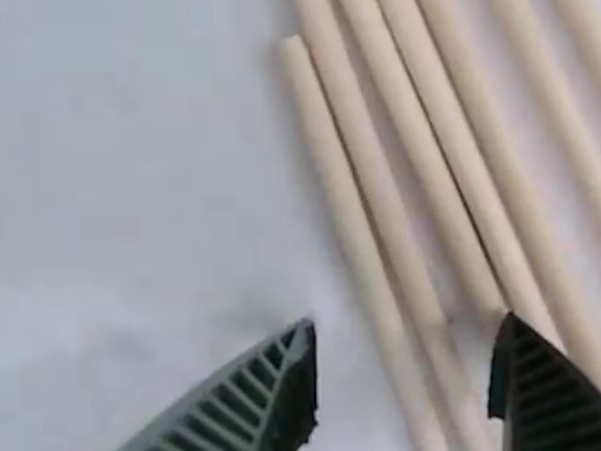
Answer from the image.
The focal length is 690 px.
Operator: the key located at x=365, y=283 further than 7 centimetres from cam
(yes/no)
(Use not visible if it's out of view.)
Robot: not visible
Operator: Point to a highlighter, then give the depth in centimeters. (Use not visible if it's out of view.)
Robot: not visible
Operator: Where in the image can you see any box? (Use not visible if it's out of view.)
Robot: not visible
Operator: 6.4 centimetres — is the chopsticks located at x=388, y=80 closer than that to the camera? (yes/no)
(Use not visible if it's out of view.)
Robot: no
